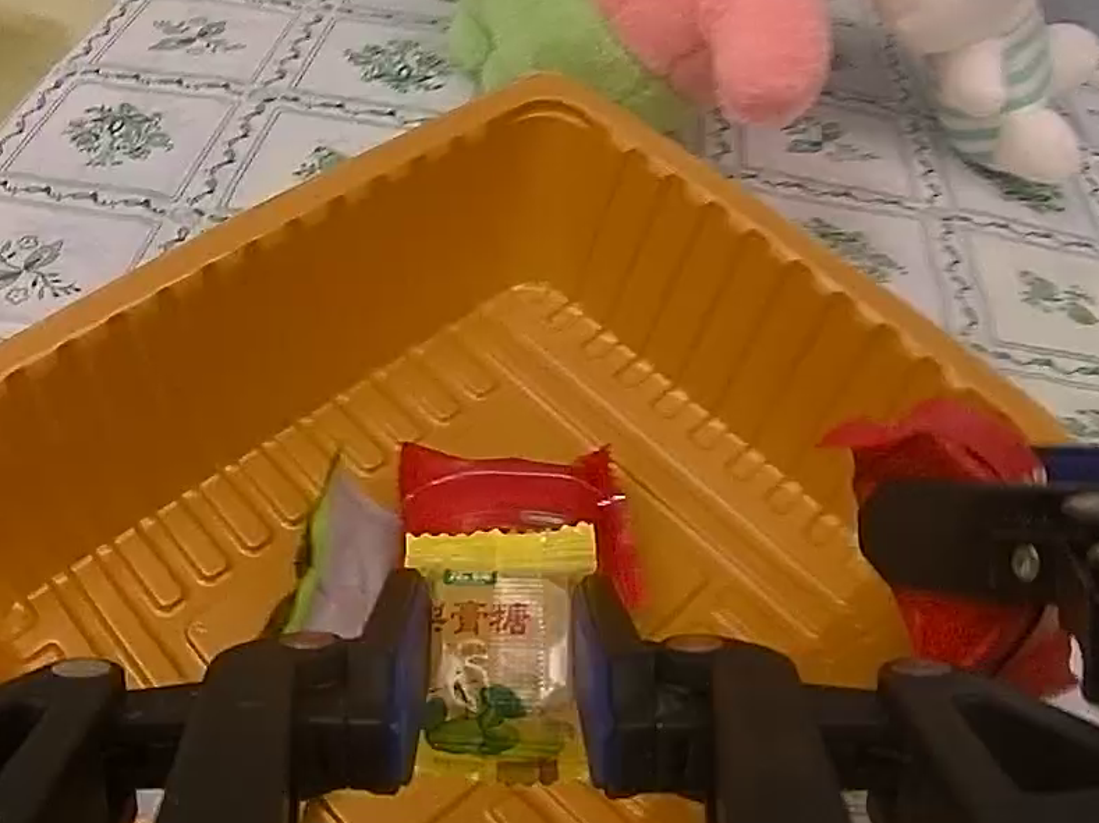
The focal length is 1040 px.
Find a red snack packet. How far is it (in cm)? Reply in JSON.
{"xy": [499, 495], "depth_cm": 26.8}
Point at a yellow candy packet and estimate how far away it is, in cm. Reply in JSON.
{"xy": [502, 662], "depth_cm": 13.4}
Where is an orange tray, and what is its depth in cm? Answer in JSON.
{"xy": [144, 355], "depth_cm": 26.8}
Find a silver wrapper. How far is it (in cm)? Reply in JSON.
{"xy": [346, 571], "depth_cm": 25.5}
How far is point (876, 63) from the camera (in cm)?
52.5
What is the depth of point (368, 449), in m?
0.31
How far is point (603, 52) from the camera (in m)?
0.38
